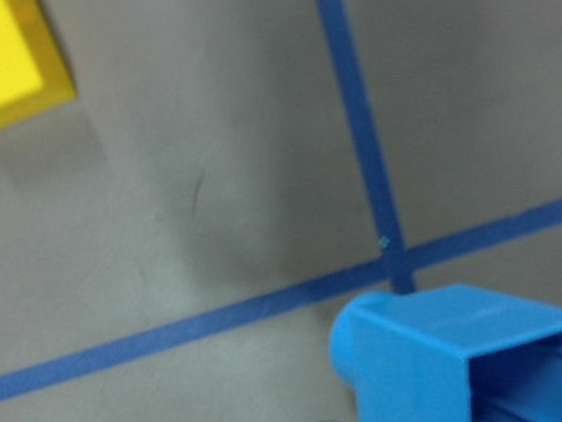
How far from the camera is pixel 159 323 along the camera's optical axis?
0.873 feet

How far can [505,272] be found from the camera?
0.264 meters

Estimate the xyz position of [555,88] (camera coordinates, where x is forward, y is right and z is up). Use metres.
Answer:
(0.260, 0.125, 0.056)

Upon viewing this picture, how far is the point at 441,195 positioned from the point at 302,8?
10.3cm

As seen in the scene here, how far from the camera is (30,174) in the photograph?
262 mm

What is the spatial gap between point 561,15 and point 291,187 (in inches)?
5.69

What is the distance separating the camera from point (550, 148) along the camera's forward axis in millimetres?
261

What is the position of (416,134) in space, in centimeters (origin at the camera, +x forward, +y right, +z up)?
(26.1, 6.1, 3.4)

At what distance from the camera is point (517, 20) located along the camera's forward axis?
0.848ft

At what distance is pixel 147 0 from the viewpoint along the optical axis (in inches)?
10.20

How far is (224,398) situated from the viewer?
10.54 inches

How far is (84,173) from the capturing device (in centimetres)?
26.3

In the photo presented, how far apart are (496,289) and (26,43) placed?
225mm

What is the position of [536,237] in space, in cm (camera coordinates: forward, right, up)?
(26.3, 11.9, -1.2)

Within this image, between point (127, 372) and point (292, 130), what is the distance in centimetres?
13.3

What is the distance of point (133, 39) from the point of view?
0.853 feet

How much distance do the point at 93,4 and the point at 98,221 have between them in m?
0.092
